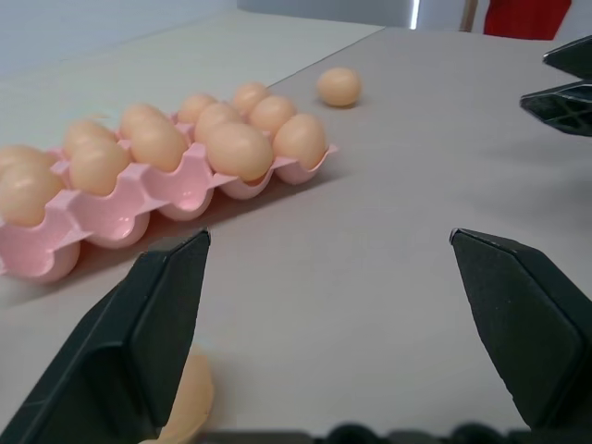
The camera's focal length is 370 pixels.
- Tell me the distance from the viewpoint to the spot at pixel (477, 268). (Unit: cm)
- 9.0 cm
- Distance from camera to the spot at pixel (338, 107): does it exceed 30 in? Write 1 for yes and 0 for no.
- 0
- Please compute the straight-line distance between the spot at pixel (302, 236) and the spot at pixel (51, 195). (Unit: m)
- 0.165 m
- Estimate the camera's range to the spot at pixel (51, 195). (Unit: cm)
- 23.4 cm
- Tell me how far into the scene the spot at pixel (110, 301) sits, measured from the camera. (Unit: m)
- 0.066 m
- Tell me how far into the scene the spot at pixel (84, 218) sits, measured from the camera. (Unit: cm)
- 22.9 cm
